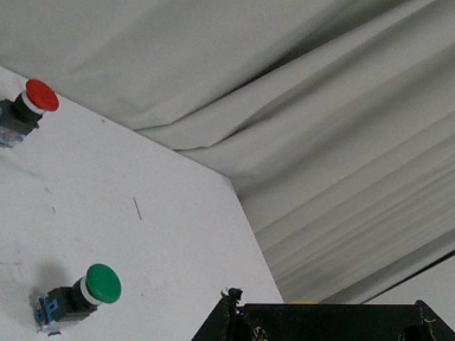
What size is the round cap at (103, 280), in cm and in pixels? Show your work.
True span ≈ 3.3 cm
Edges: (103, 264), (103, 301)
Span in the image = 301 - 264 = 37 px
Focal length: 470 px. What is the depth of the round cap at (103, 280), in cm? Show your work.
Depth = focal length · true span / span in the image = 470 · 3.3 / 37 = 41.9 cm
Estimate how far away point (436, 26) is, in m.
0.77
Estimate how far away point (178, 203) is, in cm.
79.4
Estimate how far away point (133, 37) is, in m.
0.58
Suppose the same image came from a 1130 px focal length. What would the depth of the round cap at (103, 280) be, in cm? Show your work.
Depth = focal length · true span / span in the image = 1130 · 3.3 / 37 = 100.8 cm
